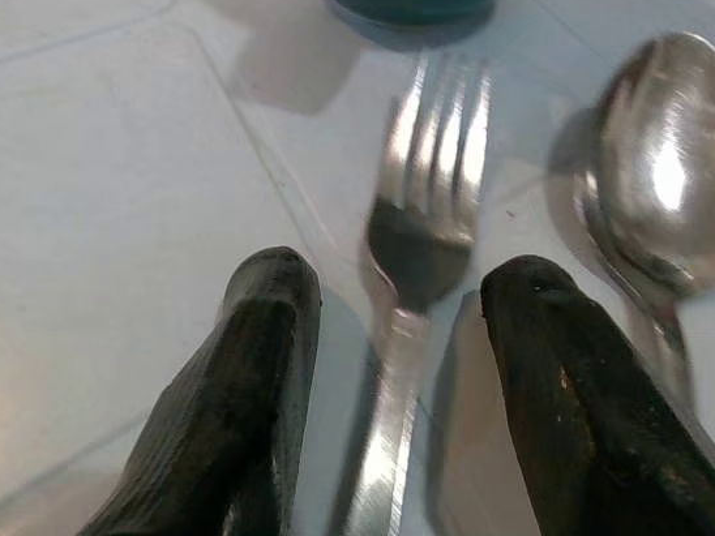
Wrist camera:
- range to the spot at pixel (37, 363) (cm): 9.8
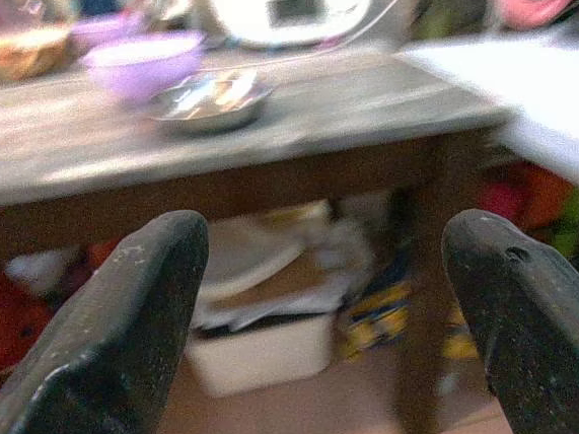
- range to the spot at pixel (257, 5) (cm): 73.5
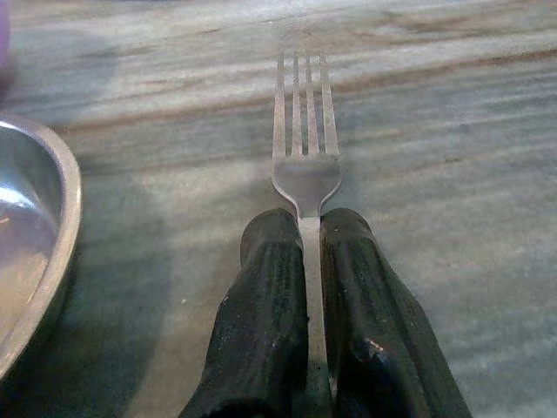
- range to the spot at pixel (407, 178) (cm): 11.5
